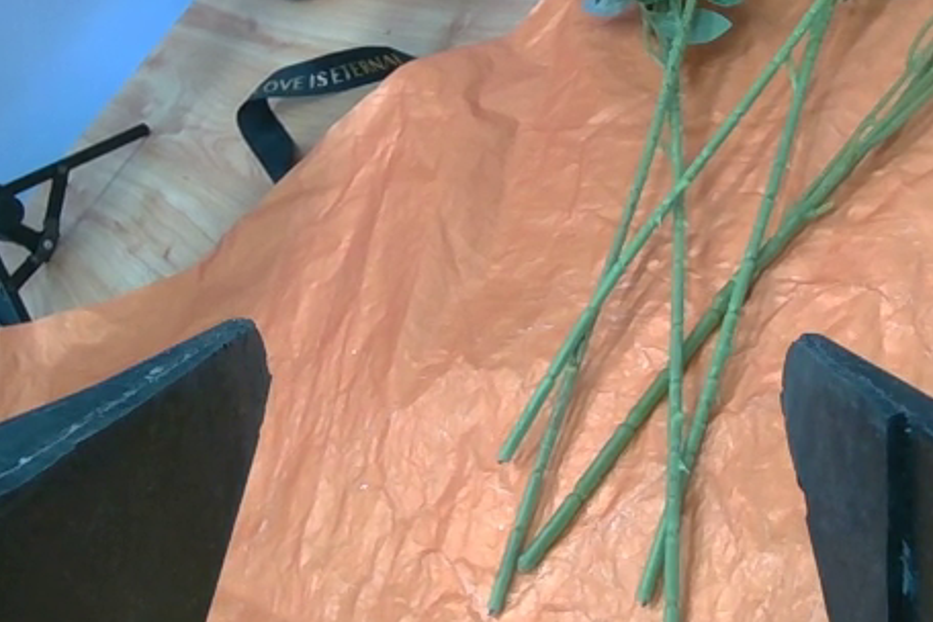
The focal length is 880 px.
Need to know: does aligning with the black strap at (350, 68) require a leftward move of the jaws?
Yes.

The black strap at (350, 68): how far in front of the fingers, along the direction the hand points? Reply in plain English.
Along the gripper's pointing direction, the black strap at (350, 68) lies ahead of the fingertips by 34.1 centimeters.

